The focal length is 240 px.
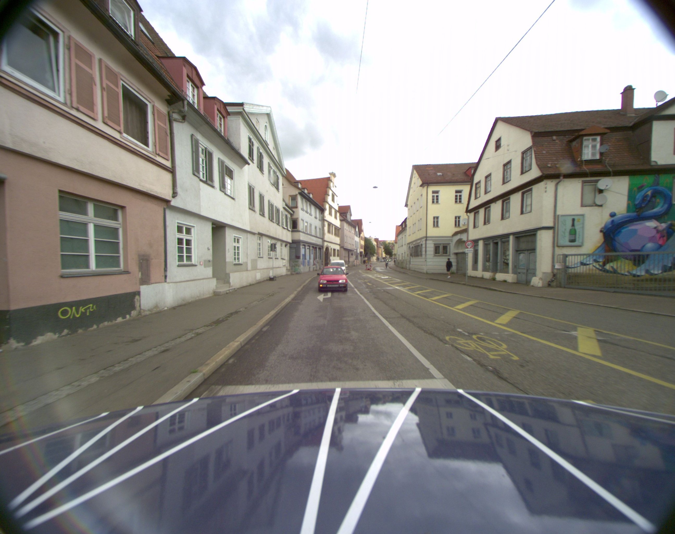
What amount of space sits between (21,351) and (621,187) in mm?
24734

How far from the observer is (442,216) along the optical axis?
2862 cm

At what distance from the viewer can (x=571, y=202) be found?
14.0m

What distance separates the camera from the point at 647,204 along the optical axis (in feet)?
44.1

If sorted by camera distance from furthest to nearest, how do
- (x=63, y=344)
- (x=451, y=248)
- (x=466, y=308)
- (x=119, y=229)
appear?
(x=451, y=248)
(x=466, y=308)
(x=119, y=229)
(x=63, y=344)

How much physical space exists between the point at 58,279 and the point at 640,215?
2494cm

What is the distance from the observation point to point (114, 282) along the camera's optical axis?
6.21 meters

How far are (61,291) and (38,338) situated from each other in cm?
97

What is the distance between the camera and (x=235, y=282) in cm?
1306

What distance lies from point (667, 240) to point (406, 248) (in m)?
29.2

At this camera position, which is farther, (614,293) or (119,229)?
(614,293)

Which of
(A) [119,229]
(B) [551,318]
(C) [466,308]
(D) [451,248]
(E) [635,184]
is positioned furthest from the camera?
(D) [451,248]

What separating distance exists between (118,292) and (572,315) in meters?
14.0

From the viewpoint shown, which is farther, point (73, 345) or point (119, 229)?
point (119, 229)

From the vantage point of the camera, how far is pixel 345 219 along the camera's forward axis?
55.2 m

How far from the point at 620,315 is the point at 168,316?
15566 millimetres

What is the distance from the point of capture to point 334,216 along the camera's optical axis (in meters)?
42.9

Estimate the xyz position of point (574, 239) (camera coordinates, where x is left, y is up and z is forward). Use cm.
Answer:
(-1390, 179, 1396)

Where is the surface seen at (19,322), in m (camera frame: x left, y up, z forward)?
(5.84, -0.97, 4.33)

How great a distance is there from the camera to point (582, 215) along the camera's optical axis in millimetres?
13953

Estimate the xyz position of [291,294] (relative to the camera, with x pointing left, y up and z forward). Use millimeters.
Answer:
(2503, -1311, 12614)

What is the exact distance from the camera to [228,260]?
41.7 ft

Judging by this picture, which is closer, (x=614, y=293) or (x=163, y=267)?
(x=163, y=267)
